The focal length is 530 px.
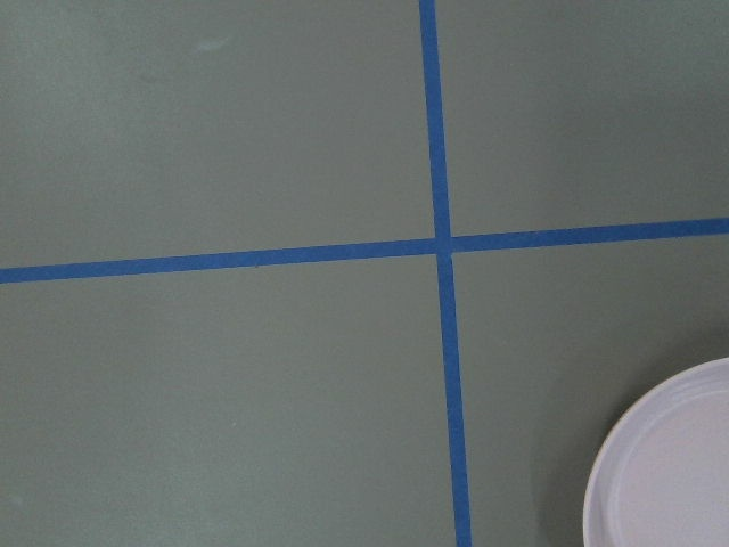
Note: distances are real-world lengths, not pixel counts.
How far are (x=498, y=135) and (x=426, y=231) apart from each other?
3.01 inches

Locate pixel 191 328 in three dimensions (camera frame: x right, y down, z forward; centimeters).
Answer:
(-11.8, 3.6, 36.0)

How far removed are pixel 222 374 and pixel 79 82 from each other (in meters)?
0.22

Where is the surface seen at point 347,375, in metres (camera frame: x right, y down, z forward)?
(-0.011, 0.066, 0.351)

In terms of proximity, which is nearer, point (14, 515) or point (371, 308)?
point (371, 308)

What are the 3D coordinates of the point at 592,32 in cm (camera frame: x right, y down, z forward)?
(14.4, -15.3, 33.2)

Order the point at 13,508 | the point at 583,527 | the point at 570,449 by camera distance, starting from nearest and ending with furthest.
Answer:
1. the point at 583,527
2. the point at 570,449
3. the point at 13,508

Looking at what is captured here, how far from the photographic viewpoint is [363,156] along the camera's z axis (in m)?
0.35

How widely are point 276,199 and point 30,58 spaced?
0.660ft

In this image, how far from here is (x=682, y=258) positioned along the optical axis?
0.33m

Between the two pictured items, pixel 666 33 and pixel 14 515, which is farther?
pixel 14 515

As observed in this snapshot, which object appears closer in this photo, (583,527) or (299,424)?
(583,527)

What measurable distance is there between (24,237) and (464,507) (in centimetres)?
35.3

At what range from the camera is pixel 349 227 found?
34.9 cm

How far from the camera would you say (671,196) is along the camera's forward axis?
0.33m

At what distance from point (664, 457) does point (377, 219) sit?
0.23 meters

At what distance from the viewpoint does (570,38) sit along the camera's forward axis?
1.093 ft

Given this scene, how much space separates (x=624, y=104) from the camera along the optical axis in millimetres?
331

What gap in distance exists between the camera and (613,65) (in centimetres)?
33.1

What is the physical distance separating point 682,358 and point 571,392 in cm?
7.2

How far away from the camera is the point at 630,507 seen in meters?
0.33

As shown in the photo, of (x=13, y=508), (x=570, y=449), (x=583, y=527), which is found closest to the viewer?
(x=583, y=527)

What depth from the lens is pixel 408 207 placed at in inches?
13.58
